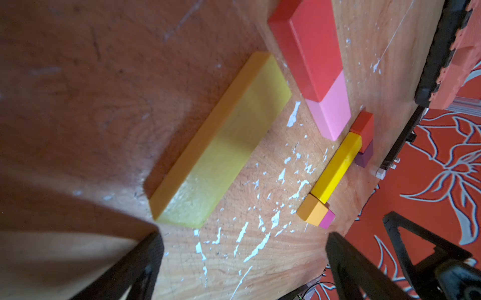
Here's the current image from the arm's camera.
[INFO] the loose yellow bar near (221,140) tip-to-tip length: 9.0 cm
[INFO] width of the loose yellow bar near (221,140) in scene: 3.1 cm
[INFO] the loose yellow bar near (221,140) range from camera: 8.1 cm
